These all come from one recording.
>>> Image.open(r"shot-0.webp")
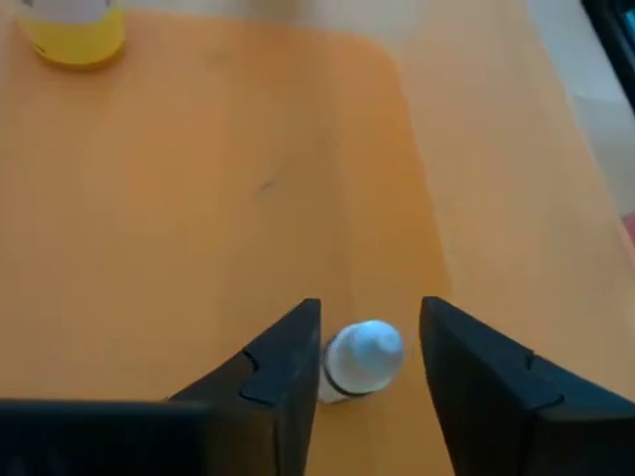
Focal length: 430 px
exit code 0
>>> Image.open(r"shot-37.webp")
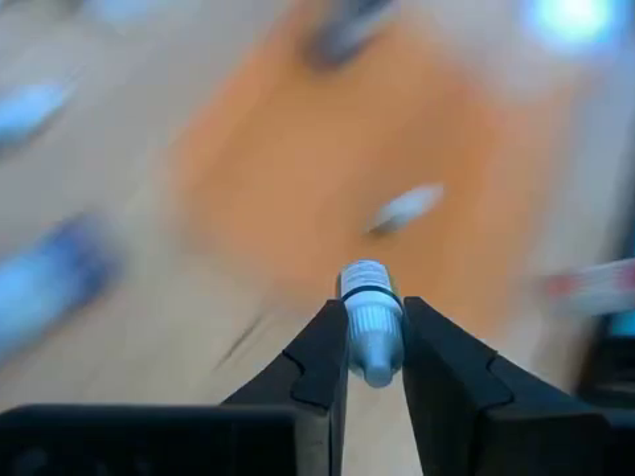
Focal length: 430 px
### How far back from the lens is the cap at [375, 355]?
3.5 in

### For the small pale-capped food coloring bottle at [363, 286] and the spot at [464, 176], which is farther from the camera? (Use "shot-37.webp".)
The spot at [464, 176]

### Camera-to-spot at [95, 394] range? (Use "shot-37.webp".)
8.3 in

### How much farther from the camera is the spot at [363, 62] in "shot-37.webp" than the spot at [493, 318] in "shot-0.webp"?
6.9 in

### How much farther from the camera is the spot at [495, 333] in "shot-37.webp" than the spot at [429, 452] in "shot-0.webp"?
7.2 in

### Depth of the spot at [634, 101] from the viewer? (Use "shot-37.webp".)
19.0 in

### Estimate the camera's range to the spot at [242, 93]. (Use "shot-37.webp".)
11.4 in

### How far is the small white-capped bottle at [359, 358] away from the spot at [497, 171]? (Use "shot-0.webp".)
5.4 in

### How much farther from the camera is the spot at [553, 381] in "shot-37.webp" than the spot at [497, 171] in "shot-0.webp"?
5.1 in

